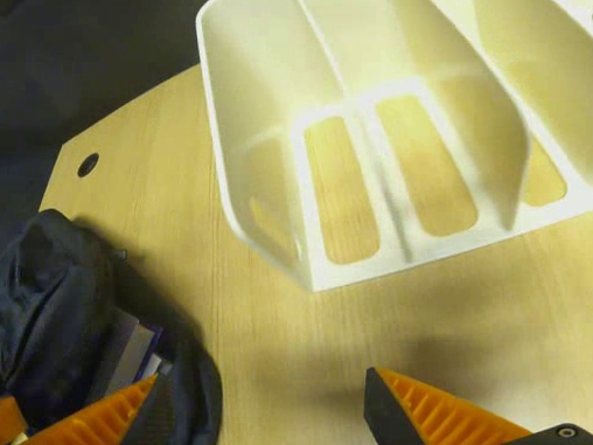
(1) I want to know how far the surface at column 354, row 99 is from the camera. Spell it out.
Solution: thirty-seven centimetres
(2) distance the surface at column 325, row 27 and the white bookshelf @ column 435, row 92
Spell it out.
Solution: twelve centimetres
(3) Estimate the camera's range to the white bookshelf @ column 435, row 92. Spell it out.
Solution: thirty-three centimetres
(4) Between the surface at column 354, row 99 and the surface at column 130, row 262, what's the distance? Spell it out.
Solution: thirty-two centimetres
